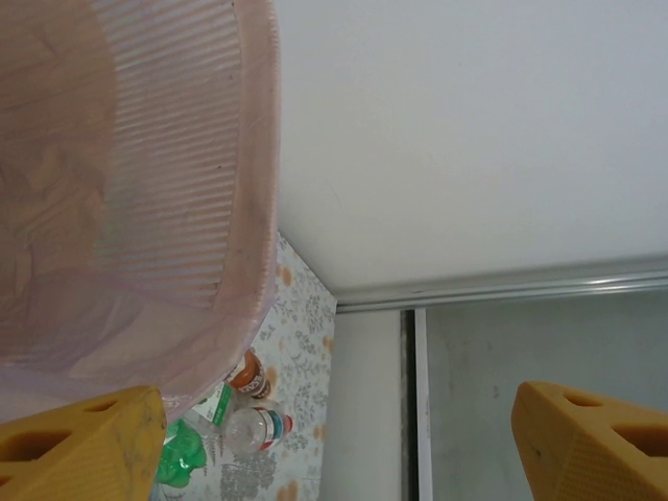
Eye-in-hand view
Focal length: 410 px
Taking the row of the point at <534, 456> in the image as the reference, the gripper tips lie above it.
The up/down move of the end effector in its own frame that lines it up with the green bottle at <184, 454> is 32.1 centimetres down.
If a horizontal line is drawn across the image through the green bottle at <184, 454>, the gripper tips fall above it.
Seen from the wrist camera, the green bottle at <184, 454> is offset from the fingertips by 16.4 centimetres to the left.
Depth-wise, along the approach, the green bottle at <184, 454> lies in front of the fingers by 23.7 centimetres.
